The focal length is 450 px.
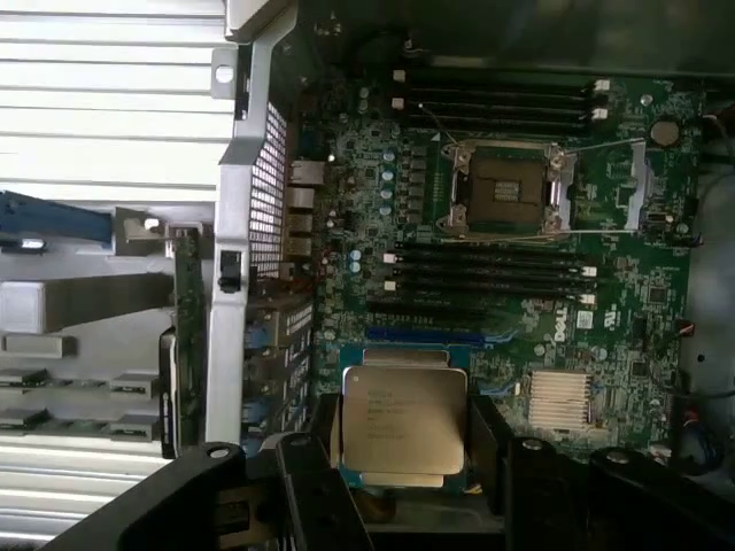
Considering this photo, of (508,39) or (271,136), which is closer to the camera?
(271,136)

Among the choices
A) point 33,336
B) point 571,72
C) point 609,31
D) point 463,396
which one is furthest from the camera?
point 33,336

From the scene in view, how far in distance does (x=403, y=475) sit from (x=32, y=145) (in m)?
0.44

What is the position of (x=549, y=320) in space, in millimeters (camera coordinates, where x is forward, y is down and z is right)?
(353, 31, 143)

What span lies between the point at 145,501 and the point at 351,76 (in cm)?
34.1

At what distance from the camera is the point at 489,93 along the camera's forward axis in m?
0.34

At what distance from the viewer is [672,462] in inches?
13.90

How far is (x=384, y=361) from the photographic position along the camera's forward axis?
140 millimetres

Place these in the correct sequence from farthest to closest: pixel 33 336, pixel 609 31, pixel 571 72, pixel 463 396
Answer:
pixel 33 336 > pixel 571 72 > pixel 609 31 > pixel 463 396

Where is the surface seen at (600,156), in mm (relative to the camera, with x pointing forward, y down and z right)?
(344, -95, 179)

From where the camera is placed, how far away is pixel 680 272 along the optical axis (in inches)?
13.57

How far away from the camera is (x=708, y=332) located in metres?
0.36

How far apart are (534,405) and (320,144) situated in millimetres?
266

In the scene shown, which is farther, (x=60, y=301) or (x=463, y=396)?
(x=60, y=301)

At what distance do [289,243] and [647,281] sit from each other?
0.908ft

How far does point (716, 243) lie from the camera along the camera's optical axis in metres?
0.35

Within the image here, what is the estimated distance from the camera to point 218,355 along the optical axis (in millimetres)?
213

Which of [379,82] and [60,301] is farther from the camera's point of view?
[379,82]

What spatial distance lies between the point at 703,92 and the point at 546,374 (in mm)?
245

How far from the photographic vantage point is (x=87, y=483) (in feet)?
1.29

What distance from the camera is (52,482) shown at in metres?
0.40

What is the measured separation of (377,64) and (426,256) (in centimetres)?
15.4

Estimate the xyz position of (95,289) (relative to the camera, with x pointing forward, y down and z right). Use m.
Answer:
(0.295, 0.006, -0.178)
